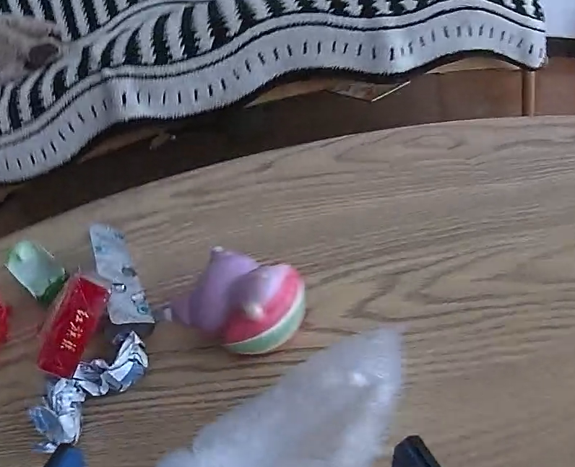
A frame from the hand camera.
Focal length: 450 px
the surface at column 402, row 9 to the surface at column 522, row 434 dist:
92.0 cm.
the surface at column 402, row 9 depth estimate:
87.0 cm.
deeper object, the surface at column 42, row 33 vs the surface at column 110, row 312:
The surface at column 42, row 33.
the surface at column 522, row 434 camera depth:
18.5 cm.
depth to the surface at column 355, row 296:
27.4 cm.
